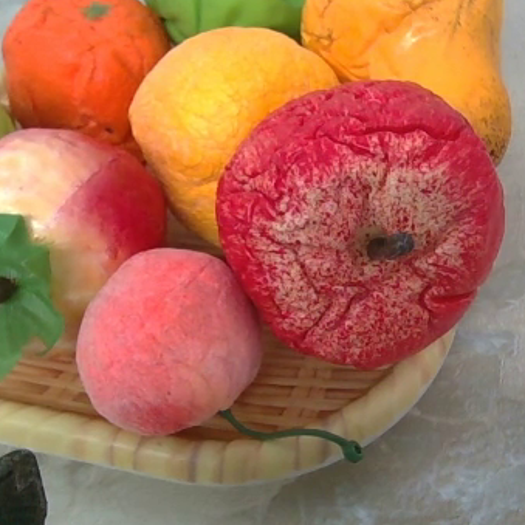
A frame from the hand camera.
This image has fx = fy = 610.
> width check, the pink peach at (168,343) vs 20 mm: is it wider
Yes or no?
yes
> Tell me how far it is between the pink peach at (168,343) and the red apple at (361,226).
0.047 m
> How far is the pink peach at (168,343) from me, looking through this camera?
0.127 m
